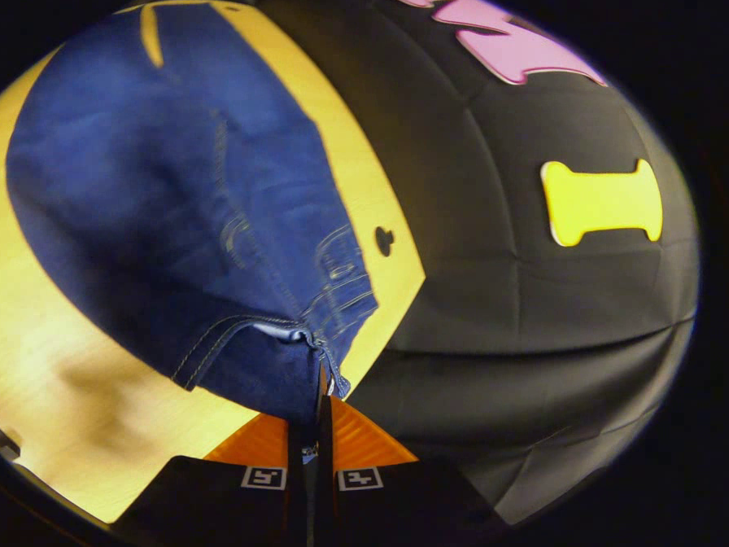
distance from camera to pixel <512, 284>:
0.482 m.
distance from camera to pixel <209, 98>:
0.147 m.
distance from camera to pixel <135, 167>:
0.104 m.
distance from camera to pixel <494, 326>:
0.566 m.
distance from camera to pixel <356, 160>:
0.387 m.
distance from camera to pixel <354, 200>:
0.356 m.
